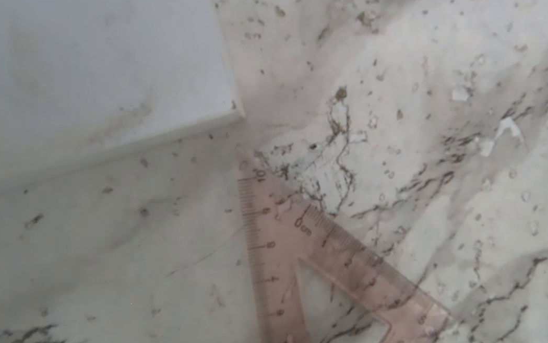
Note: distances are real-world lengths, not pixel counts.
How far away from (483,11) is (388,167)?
59mm

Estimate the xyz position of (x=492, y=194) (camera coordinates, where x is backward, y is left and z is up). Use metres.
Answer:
(-0.108, -0.074, -0.007)

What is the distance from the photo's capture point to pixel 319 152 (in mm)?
111

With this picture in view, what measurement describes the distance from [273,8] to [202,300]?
88mm

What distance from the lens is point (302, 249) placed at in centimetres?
11.1

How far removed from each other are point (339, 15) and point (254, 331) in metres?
0.098

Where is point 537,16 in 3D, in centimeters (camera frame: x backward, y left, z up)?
(-10.7, -9.0, 5.0)

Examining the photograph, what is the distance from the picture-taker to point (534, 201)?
10.7 cm

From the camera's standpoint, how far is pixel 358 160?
11.1cm

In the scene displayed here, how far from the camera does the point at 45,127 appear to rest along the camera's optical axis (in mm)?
100

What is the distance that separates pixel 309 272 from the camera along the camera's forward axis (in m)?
0.111

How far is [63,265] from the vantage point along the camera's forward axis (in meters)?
0.116

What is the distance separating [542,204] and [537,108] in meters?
0.031

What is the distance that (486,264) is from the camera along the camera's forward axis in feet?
0.354

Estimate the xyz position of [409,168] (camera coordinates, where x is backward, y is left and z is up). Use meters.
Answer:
(-0.110, -0.045, 0.001)

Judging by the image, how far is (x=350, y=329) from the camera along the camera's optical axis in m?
0.111

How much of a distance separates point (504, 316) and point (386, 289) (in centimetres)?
4.2

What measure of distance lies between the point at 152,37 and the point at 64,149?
0.115 ft
